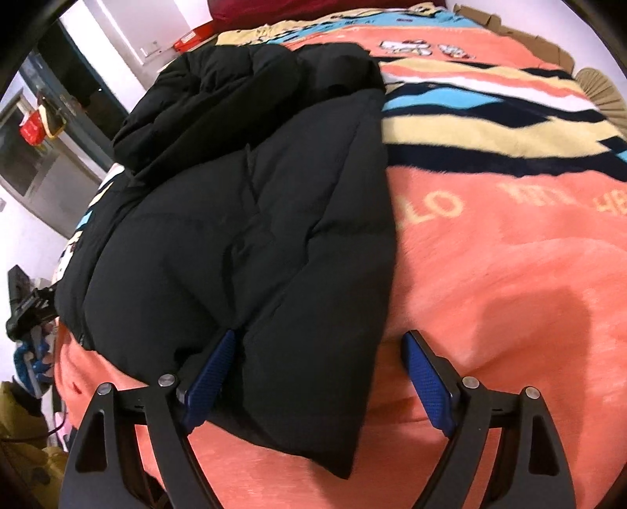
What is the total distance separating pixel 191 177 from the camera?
0.598 ft

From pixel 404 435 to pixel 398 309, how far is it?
66mm

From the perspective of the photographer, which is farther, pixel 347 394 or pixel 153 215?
pixel 153 215

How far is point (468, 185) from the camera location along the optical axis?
15.5cm

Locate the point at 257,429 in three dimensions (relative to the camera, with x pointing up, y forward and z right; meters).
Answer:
(-0.077, 0.092, -0.029)

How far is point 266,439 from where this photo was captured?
0.091 metres

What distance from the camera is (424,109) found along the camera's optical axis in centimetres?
20.1

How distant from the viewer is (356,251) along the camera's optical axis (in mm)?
123

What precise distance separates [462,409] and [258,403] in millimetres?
85

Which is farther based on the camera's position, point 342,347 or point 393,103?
point 393,103

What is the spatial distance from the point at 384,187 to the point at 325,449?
14.9cm

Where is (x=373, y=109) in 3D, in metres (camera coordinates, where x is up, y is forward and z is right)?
(0.145, 0.185, 0.050)

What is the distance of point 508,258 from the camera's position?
0.370ft

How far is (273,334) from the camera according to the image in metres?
0.110

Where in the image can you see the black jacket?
[254, 203]

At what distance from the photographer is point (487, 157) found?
16.6cm

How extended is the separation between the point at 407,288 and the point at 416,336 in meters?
0.030

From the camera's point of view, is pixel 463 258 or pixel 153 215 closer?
pixel 463 258
